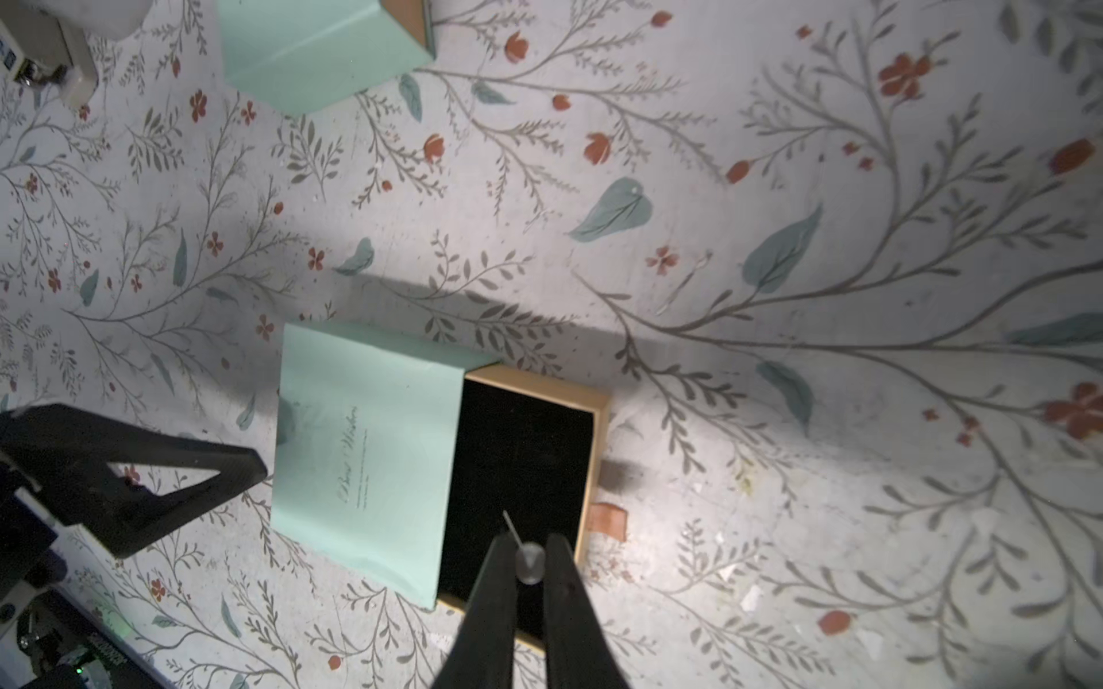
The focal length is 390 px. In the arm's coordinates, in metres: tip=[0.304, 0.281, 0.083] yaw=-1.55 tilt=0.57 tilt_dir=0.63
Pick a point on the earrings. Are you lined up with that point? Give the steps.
Earrings: at (529, 560)
Spot straight below the gripper: (578, 494)
Error right in the image: about 0.003 m
Error up in the image: about 0.006 m (as if seen from straight overhead; perspective puts the point's pixel below the landing spot)
Image right, in the arm's axes = (cos(yaw), sin(yaw)) = (cos(-1.55), sin(-1.55)) = (0.021, -1.000)
Image up, in the arm's axes = (-sin(yaw), cos(yaw)) = (1.000, 0.021)
Move = error right * image right + error up * image up = 0.003 * (0.021, -1.000) + 0.006 * (1.000, 0.021) = (0.006, -0.003) m
New position = tip + move = (0.304, 0.281) + (0.006, -0.003) = (0.310, 0.278) m
Distance to move = sqrt(0.006^2 + (-0.003)^2) = 0.007 m
Lined up (within 0.02 m)? 0.007 < 0.02, so yes
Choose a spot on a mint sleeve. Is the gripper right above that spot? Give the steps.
Mint sleeve: at (364, 441)
Spot straight below the gripper: (578, 494)
Error right in the image: about -0.086 m
Error up in the image: about 0.011 m
Image right, in the arm's axes = (cos(yaw), sin(yaw)) = (cos(-1.55), sin(-1.55)) = (0.021, -1.000)
Image up, in the arm's axes = (-sin(yaw), cos(yaw)) = (1.000, 0.021)
Move = error right * image right + error up * image up = -0.086 * (0.021, -1.000) + 0.011 * (1.000, 0.021) = (0.009, 0.086) m
New position = tip + move = (0.304, 0.281) + (0.009, 0.086) = (0.313, 0.367) m
Distance to move = sqrt(0.009^2 + 0.086^2) = 0.086 m
Lined up (within 0.02 m)? 0.086 >= 0.02, so no
